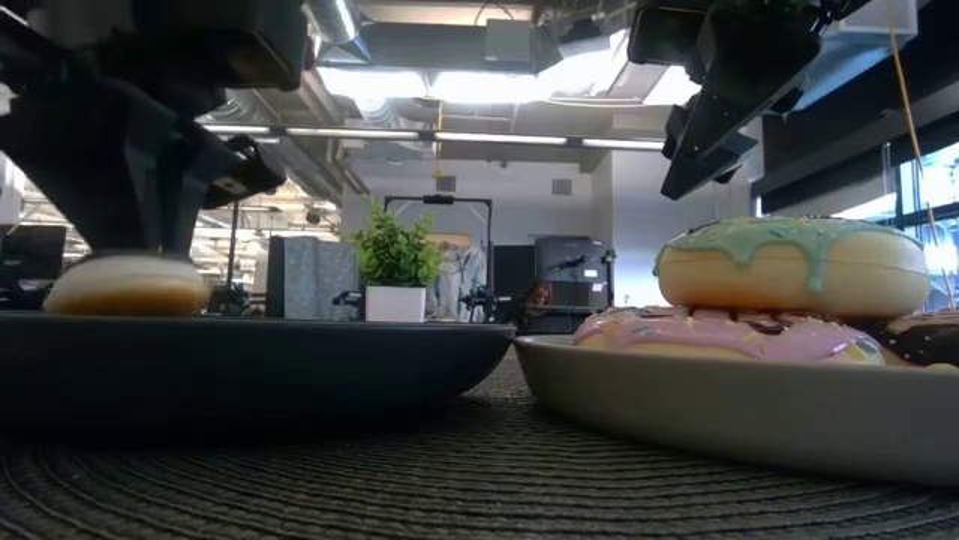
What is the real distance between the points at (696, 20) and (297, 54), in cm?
23.9
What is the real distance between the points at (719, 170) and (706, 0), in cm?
10.2
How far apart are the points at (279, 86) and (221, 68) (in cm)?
2.5
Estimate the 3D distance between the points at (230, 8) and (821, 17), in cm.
27.8
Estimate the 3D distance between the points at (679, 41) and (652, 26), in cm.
2.1
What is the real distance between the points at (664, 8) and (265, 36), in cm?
23.6
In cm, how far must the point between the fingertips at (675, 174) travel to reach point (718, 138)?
2.9
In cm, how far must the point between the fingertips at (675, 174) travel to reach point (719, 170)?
5.1
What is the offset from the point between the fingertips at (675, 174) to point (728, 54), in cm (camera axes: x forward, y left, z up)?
-1.8, -2.2, 6.1
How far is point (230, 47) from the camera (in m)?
0.21
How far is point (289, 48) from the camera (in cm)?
21.9
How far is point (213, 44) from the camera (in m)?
0.21
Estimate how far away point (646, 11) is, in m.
0.31
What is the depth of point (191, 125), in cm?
23.8
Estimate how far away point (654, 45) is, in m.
0.33
